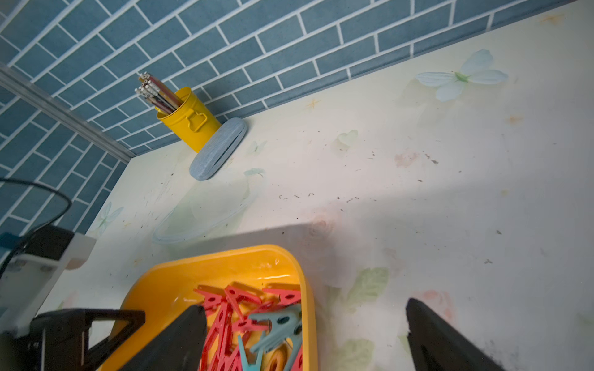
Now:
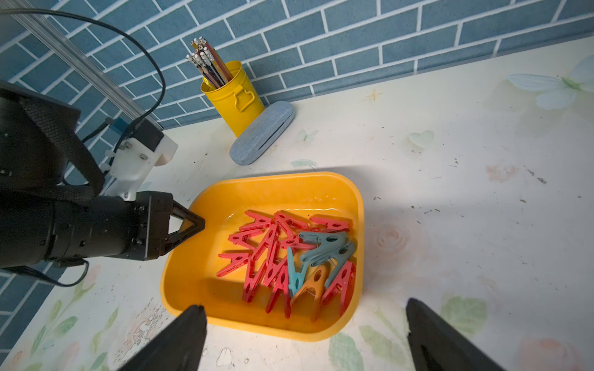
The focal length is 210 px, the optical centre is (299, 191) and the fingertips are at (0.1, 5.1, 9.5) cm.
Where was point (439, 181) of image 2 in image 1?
[359, 173]
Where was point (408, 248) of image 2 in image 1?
[333, 233]
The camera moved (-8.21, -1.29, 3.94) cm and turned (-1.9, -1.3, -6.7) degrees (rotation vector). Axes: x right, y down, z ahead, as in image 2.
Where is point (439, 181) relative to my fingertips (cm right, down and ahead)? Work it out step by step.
Same point in image 1: (359, 173)
Lens distortion: small
Corrected for the turn = (359, 173) rotated by (1.9, 1.3, 6.7) degrees = (366, 173)
Parallax in x = 366 − 439 = -73 px
Pixels from centre = 366 − 299 = 67 px
Depth = (focal length × move right − pixels from centre × move ahead) / parallax = (210 × (-8.21) − 67 × 3.94) / (-73) = (-1724.1 − 263.98) / (-73) = -1988.08 / (-73) = 27.2 cm
Right of the camera = (x − centre x) × depth / focal length = (439 − 299) × 27.2 / 210 = 18.1 cm
Down from the camera = (y − centre y) × depth / focal length = (181 − 191) × 27.2 / 210 = -1.3 cm
Offset = (right, down, depth) − fingertips = (18.1, -1.3, 27.2) − (0.1, 5.1, 9.5) = (18.0, -6.4, 17.7) cm
Would the fingertips close on that exact spot? no
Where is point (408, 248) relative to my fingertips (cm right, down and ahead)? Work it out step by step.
Same point in image 1: (333, 233)
Lens distortion: small
Corrected for the turn = (333, 233) rotated by (1.9, 1.3, 6.7) degrees = (333, 230)
Parallax in x = 333 − 408 = -75 px
Pixels from centre = 333 − 299 = 34 px
Depth = (focal length × move right − pixels from centre × move ahead) / parallax = (210 × (-8.21) − 34 × 3.94) / (-75) = (-1724.1 − 133.96) / (-75) = -1858.06 / (-75) = 24.8 cm
Right of the camera ≈ 13.0 cm
Down from the camera ≈ 6.2 cm
Offset = (right, down, depth) − fingertips = (13.0, 6.2, 24.8) − (0.1, 5.1, 9.5) = (12.9, 1.1, 15.3) cm
Would the fingertips close on that exact spot? no
